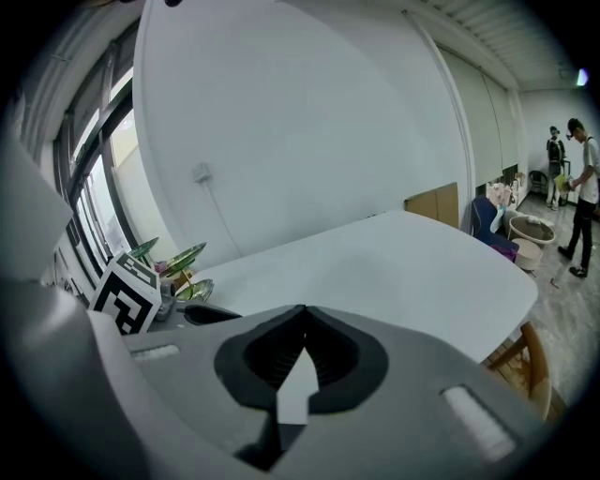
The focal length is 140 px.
Distance of the surface at (236, 211) from the lens (centimeters)? A rough figure will do. Answer in a sentence.
The surface at (236, 211) is at a depth of 70 cm.
What's the spatial distance between the surface at (236, 211) and the surface at (407, 191) (centimeters)? A rough figure will do. Answer in a sentence.
Measured point to point, the surface at (236, 211) and the surface at (407, 191) are 101 cm apart.
How far is the surface at (370, 120) from me, looking through this camera (centimeters)? A rough figure will do. Answer in a sentence.
The range from the camera to the surface at (370, 120) is 59 cm.
From where this photo was taken, how far away is the surface at (217, 217) (centimeters)? A rough figure will do. Answer in a sentence.
From where the picture was taken, the surface at (217, 217) is about 70 cm away.
What depth would a depth sensor at the camera report for the surface at (407, 191) (centimeters)? A rough figure will do. Answer in a sentence.
The camera sees the surface at (407, 191) at a depth of 74 cm.
Camera distance of the surface at (389, 200) (centimeters)? A rough figure will do. Answer in a sentence.
The z-distance from the camera to the surface at (389, 200) is 75 cm.
Camera distance of the surface at (198, 201) (centimeters)? A rough figure will do. Answer in a sentence.
By my estimate, the surface at (198, 201) is 66 cm from the camera.
Report the depth value at the surface at (296, 187). Give it in centimeters. A rough figure will do. Answer in a sentence.
The surface at (296, 187) sits 69 cm from the camera.
